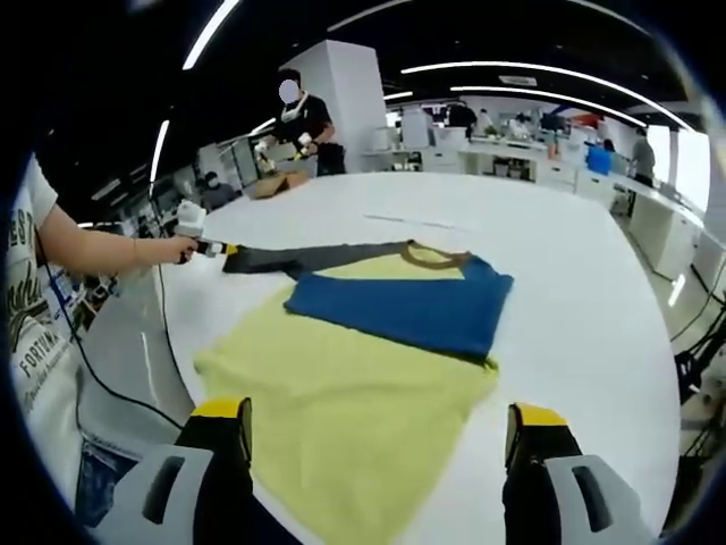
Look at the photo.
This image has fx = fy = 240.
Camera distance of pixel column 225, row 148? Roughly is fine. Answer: 412 cm
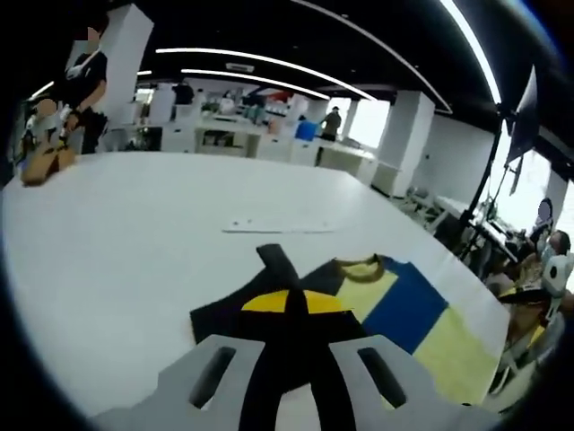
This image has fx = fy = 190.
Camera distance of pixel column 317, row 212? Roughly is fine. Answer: 54 cm
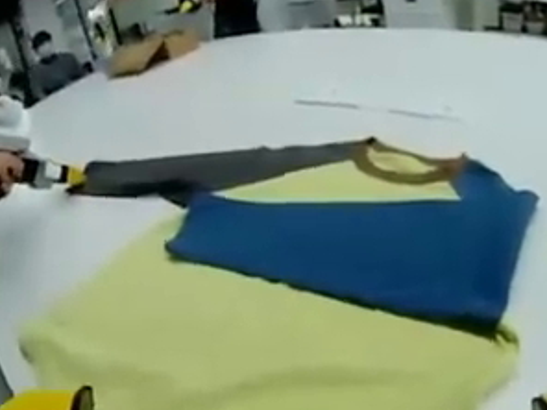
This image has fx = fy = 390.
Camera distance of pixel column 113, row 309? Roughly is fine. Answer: 33 cm
